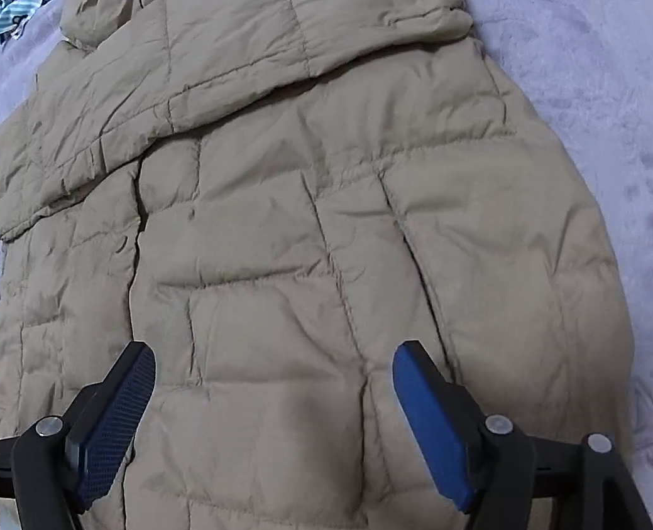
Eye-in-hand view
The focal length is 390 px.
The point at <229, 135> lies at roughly twenty-two centimetres from the camera.
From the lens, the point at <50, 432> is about six centimetres away.
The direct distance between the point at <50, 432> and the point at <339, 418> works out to twelve centimetres.
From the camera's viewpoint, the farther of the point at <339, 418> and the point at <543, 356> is the point at <339, 418>.
